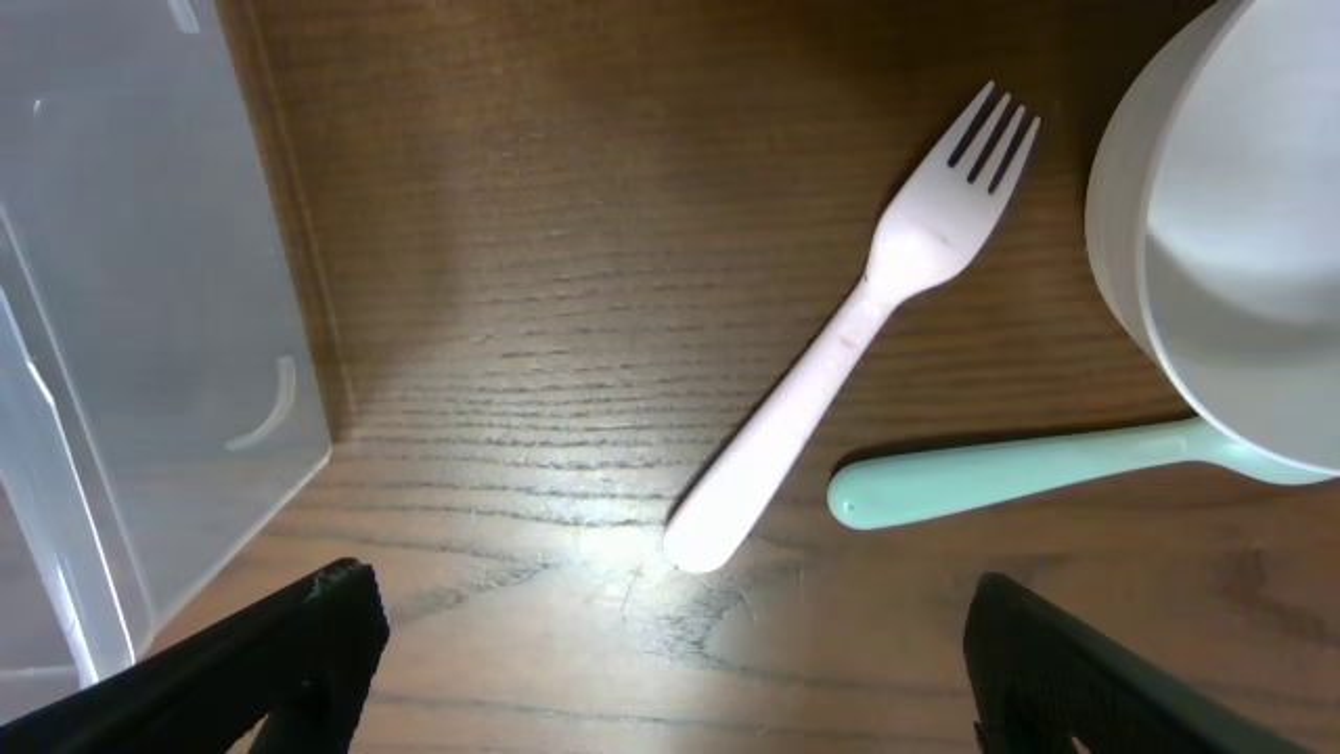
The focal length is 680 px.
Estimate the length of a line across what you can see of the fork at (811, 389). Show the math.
Real size: about 16.0 cm
Endpoints: (680, 565), (1023, 108)
Size in the image = sqrt((1023 - 680)^2 + (565 - 108)^2) = 571 px
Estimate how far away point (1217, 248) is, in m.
0.177
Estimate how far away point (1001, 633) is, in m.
0.085
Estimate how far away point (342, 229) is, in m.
0.193
